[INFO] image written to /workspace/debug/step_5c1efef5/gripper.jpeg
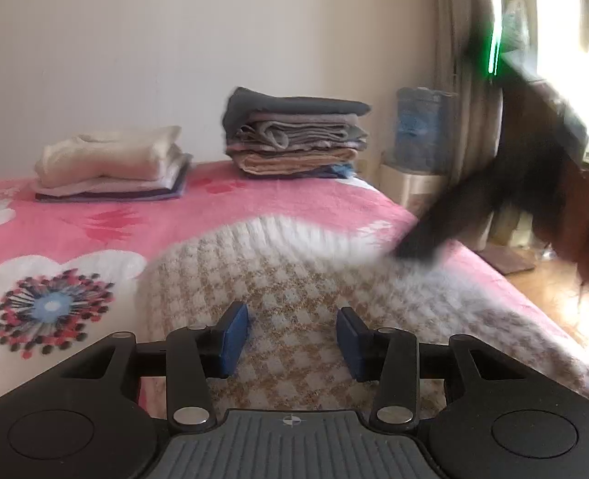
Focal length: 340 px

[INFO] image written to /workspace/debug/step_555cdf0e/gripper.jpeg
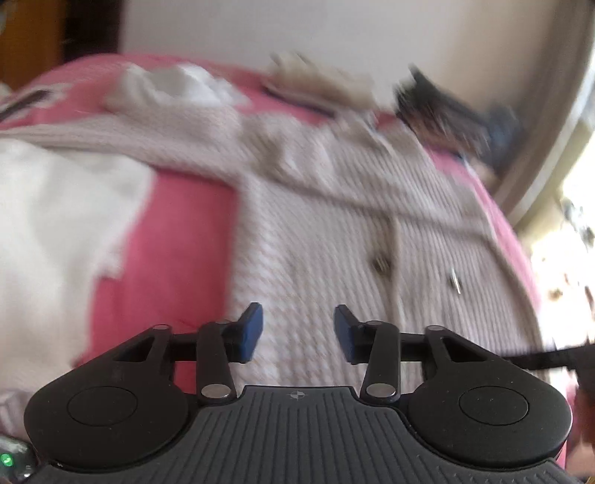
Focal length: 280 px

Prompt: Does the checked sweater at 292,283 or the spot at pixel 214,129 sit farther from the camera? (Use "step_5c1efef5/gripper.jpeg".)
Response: Looks like the spot at pixel 214,129.

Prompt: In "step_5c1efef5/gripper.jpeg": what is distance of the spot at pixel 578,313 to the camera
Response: 104.6cm, roughly.

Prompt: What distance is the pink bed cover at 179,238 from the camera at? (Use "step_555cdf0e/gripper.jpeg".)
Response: 24.8cm, roughly.

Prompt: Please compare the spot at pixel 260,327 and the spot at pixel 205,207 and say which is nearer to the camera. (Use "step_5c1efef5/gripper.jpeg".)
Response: The spot at pixel 260,327, I think.

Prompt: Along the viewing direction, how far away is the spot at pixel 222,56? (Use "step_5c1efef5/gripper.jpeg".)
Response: About 130.1cm from the camera.

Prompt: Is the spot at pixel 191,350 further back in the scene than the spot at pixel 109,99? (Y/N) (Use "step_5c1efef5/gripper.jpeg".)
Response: N.

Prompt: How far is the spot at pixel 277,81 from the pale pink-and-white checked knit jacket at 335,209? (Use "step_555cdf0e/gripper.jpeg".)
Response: ~38.7cm

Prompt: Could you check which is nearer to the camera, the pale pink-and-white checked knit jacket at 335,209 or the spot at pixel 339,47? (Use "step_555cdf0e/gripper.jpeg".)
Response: It looks like the pale pink-and-white checked knit jacket at 335,209 is nearer.

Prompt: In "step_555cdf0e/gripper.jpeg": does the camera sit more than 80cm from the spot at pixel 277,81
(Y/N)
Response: N.

